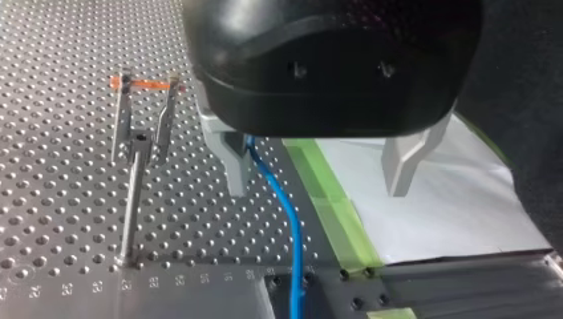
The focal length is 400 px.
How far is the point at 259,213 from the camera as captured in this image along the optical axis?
40.9 cm

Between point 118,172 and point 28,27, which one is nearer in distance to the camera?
point 118,172

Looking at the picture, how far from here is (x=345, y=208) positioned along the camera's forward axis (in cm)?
46.0

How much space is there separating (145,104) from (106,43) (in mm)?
145

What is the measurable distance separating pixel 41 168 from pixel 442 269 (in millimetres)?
415

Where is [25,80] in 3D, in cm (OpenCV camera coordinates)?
(-28.7, -10.1, 44.5)

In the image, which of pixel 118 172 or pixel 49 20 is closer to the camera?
pixel 118 172

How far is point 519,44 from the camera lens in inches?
27.07

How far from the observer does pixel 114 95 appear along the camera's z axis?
0.48 m

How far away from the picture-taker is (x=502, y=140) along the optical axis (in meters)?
0.74

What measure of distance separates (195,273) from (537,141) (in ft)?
1.92

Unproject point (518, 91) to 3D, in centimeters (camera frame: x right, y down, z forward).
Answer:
(40.2, -14.0, 70.0)

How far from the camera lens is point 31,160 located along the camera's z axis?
0.37m

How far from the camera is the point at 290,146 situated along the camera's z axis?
0.51 meters

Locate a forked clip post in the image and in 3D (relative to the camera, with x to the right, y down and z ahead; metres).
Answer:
[141,142], at (-0.089, -0.018, 0.248)

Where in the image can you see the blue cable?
(292, 215)

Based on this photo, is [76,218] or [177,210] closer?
[76,218]

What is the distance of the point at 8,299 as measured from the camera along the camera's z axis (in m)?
0.27

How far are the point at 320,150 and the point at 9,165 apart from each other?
13.32 inches
